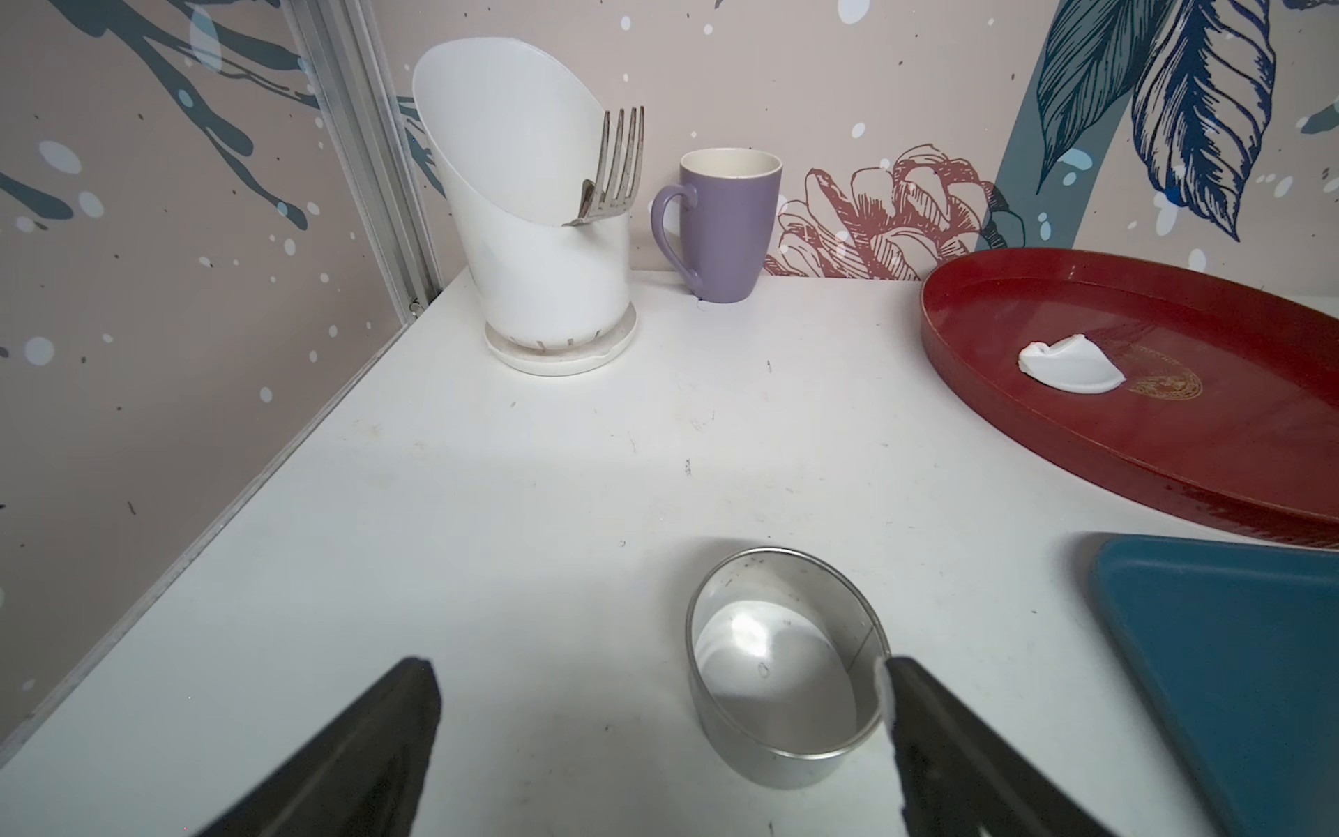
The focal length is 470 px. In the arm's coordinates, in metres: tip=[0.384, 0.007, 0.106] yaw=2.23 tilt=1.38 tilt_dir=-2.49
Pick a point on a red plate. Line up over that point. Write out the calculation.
Red plate: at (1211, 437)
Spot straight below the gripper: (661, 821)
Gap right in the picture ≈ 0.336 m
Gap up in the picture ≈ 0.170 m
Picture right, in the arm's axes = (cos(yaw), sin(yaw)) = (cos(2.23), sin(2.23)) = (-0.612, 0.790)
Picture up, in the arm's axes = (-sin(yaw), cos(yaw)) = (-0.790, -0.612)
Move = gap right × picture right + gap up × picture up = 0.336 × (-0.612, 0.790) + 0.170 × (-0.790, -0.612) = (-0.340, 0.161) m
New position = tip + move = (0.384, 0.007) + (-0.340, 0.161) = (0.044, 0.168) m
Length of the move = √((-0.340)² + 0.161²) = 0.376 m
Lined up already (within 0.02 m)? 0.376 ≥ 0.02, so no
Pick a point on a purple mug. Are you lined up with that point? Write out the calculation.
Purple mug: at (727, 187)
Spot straight below the gripper: (661, 821)
Gap right in the picture ≈ 0.051 m
Gap up in the picture ≈ 0.322 m
Picture right, in the arm's axes = (cos(yaw), sin(yaw)) = (cos(2.23), sin(2.23)) = (-0.612, 0.790)
Picture up, in the arm's axes = (-sin(yaw), cos(yaw)) = (-0.790, -0.612)
Move = gap right × picture right + gap up × picture up = 0.051 × (-0.612, 0.790) + 0.322 × (-0.790, -0.612) = (-0.286, -0.157) m
New position = tip + move = (0.384, 0.007) + (-0.286, -0.157) = (0.098, -0.150) m
Length of the move = √((-0.286)² + (-0.157)²) = 0.326 m
Lined up (within 0.02 m)? 0.326 ≥ 0.02, so no
